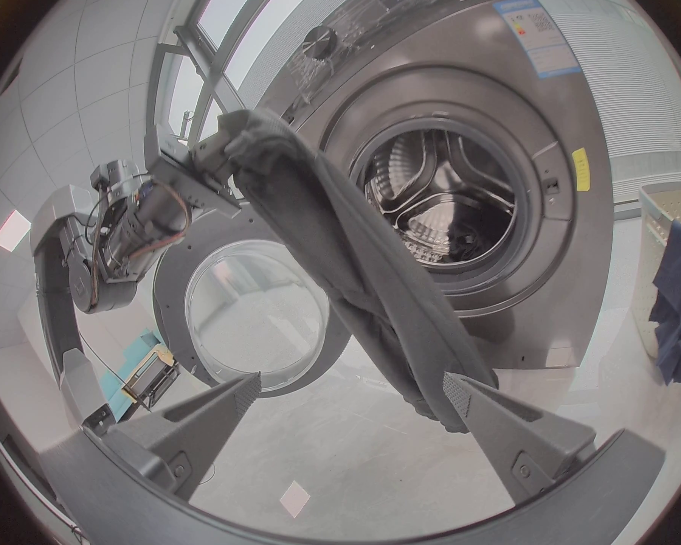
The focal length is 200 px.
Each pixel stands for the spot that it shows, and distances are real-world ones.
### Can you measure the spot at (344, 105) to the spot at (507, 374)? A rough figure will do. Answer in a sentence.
In the real scene, the spot at (344, 105) and the spot at (507, 374) are separated by 0.69 m, point to point.

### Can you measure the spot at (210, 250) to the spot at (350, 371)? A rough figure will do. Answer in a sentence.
In the real scene, the spot at (210, 250) and the spot at (350, 371) are separated by 0.64 m, point to point.

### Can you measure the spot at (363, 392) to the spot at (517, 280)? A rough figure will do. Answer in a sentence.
In the real scene, the spot at (363, 392) and the spot at (517, 280) are separated by 0.57 m, point to point.

